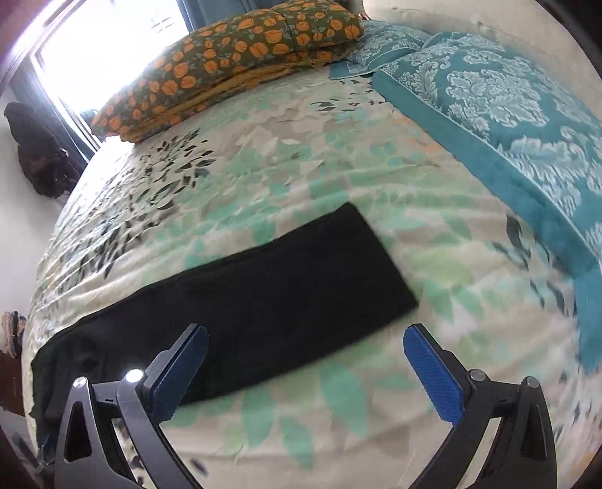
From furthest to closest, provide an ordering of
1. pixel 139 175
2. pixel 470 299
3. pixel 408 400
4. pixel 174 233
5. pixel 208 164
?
pixel 139 175
pixel 208 164
pixel 174 233
pixel 470 299
pixel 408 400

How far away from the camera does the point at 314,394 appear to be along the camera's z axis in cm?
16.4

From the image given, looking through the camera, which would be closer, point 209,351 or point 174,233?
point 209,351

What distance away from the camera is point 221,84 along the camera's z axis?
530 millimetres

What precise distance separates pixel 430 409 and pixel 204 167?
0.492 m

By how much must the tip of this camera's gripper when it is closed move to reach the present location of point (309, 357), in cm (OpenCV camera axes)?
(0.3, 4.6, 5.3)

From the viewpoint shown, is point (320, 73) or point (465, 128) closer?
point (465, 128)

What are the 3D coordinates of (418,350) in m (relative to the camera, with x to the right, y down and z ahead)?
(0.053, 0.043, 0.092)

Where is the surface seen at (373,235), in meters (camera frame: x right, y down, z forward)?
(0.070, -0.024, 0.226)

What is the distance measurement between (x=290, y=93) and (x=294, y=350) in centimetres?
56.8

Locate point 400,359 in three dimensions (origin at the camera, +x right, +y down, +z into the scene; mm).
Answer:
(77, 80, 161)

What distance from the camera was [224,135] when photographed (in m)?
0.440

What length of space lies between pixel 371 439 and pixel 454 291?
0.144m

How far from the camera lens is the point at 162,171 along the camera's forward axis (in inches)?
17.60

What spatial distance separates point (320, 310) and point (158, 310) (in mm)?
203

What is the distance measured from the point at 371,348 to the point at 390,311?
0.035m

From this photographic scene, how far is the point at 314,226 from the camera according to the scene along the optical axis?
0.821 feet

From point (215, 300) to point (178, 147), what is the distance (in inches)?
18.92

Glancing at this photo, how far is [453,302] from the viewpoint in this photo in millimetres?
170

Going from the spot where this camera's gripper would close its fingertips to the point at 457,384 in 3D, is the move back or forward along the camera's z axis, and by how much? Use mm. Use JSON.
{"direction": "back", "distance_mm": 71}

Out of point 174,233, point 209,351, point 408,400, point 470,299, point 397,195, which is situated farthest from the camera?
point 174,233

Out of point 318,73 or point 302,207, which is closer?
point 302,207

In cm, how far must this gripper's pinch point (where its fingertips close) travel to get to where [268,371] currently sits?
8.8

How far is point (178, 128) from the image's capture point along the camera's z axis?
56.2 cm

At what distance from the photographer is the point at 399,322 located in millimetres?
177

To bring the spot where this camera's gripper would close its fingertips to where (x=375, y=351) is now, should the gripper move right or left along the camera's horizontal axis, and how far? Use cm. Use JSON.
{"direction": "right", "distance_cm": 5.6}

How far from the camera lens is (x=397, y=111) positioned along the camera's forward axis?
1.131ft
